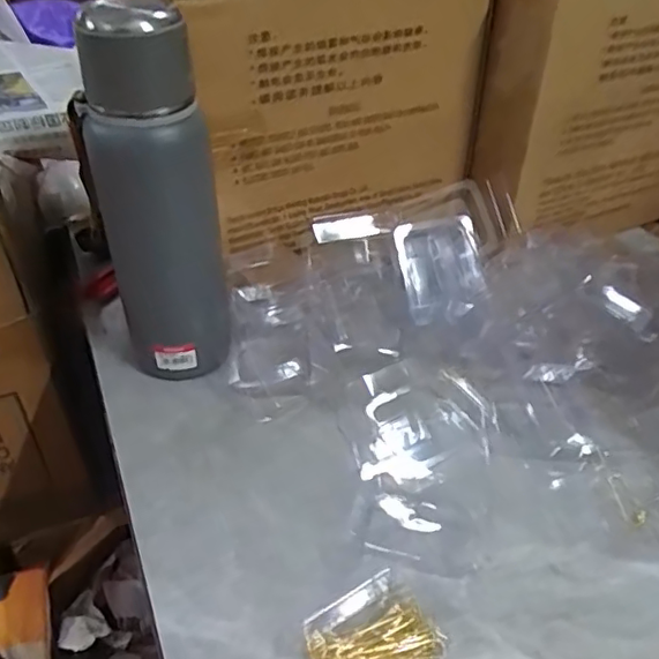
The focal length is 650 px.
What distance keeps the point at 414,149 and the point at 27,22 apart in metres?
0.717

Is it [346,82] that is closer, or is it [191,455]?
[191,455]

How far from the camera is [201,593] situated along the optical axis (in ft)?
1.318

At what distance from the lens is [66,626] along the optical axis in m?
0.658

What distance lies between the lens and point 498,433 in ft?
1.667

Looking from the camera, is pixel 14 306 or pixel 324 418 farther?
pixel 14 306

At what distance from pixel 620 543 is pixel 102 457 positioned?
753mm

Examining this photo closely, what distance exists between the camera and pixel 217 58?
0.486 meters

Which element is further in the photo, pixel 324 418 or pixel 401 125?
pixel 401 125

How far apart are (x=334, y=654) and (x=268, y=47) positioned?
0.425m

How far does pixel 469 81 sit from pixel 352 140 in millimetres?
123

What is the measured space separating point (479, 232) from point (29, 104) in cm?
44.1

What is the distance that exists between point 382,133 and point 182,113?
23.0cm

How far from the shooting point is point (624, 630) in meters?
0.388

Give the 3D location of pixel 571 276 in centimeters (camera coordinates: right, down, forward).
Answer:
(22.0, -4.8, 59.5)

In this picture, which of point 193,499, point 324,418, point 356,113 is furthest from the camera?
point 356,113

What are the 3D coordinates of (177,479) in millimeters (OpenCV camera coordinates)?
(-110, 108, 471)

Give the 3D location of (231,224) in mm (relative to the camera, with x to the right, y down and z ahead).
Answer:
(-86, -92, 579)

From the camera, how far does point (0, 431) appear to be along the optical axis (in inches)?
27.35

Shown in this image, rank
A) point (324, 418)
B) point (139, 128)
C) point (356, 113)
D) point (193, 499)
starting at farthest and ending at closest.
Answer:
point (356, 113) → point (324, 418) → point (193, 499) → point (139, 128)

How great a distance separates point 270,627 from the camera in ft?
1.264

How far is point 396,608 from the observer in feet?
1.263

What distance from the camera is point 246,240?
1.962 ft
